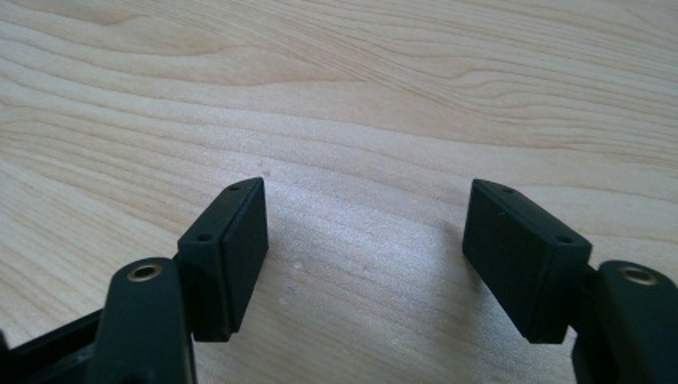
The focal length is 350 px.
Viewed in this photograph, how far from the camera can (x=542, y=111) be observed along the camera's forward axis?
0.440 feet

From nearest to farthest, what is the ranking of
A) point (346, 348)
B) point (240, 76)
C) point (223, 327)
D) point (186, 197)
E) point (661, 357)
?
point (661, 357), point (223, 327), point (346, 348), point (186, 197), point (240, 76)

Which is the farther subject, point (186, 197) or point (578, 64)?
point (578, 64)

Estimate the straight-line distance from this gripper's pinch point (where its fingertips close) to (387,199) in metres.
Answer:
0.009

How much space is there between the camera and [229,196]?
3.27 inches

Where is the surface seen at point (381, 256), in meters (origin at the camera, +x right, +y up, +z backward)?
(0.013, -0.020, -0.105)

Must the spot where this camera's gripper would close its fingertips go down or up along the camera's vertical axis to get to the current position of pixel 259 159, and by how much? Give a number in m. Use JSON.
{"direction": "up", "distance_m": 0.018}

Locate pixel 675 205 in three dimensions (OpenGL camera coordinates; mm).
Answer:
(112, -5, -115)

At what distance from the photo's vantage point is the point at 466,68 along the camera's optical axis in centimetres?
14.5

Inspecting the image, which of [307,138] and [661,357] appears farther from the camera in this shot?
[307,138]

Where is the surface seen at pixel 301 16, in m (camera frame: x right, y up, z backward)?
(-0.017, 0.081, -0.160)

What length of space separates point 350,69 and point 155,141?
0.264 feet

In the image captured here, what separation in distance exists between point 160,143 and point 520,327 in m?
0.123

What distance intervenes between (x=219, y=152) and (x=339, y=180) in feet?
0.143

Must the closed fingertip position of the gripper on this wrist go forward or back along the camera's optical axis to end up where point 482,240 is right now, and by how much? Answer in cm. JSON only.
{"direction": "back", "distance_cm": 2.8}

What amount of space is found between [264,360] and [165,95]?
0.345ft

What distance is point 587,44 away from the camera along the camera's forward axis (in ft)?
0.502

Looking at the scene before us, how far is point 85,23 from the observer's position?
0.511 ft

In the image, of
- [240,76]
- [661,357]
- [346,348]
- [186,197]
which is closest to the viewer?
[661,357]

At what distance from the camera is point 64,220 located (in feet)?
0.361

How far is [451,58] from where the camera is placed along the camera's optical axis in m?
0.148

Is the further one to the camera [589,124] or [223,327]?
[589,124]

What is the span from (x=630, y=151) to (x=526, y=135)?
0.121 feet

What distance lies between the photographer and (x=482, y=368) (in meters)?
0.091

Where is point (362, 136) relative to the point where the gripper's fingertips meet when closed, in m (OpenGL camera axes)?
(0.000, 0.027, -0.015)

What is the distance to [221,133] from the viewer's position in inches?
5.00

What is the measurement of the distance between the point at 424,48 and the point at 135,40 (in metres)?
0.126
